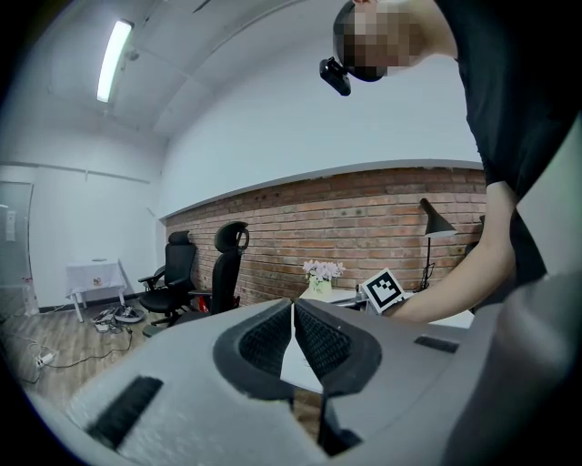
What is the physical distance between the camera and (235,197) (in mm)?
1177

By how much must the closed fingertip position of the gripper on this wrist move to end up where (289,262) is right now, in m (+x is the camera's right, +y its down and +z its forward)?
(-0.018, 0.156, 0.813)

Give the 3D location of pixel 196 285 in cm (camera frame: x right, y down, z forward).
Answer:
(-122.9, 69.6, 151.6)

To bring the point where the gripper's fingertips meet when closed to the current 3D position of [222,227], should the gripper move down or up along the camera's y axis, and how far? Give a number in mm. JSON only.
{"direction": "up", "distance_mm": 77}

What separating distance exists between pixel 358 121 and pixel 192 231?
201.1cm

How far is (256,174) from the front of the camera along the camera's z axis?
0.889m

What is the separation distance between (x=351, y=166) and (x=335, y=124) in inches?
11.37

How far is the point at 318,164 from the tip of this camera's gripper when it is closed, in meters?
0.743

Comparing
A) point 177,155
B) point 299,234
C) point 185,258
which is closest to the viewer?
point 299,234

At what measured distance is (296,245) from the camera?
35.65 inches

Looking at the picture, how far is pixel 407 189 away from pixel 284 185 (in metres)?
0.789

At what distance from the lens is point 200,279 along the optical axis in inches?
57.57

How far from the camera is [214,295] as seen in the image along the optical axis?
52.5cm

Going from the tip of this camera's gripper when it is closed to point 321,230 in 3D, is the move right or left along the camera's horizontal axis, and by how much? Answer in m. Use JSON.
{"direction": "right", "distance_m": 0.180}

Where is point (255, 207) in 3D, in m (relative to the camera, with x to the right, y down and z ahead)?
(-0.281, -0.193, 1.066)

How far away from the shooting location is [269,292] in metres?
0.993

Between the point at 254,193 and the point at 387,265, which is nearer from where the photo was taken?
the point at 387,265

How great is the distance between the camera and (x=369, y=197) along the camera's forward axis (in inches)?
27.96

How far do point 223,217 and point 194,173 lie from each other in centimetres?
71.4

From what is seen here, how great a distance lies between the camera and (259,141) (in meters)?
0.892

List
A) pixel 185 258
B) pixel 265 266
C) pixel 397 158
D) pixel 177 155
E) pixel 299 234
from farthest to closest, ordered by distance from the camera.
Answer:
pixel 177 155, pixel 185 258, pixel 265 266, pixel 299 234, pixel 397 158

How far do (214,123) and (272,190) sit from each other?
123.1 cm

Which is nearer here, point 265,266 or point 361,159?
point 361,159

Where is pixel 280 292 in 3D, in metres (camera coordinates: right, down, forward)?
(-0.077, 0.444, 0.951)

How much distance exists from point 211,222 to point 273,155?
0.987 meters

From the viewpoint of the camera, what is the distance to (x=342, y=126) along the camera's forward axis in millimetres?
638
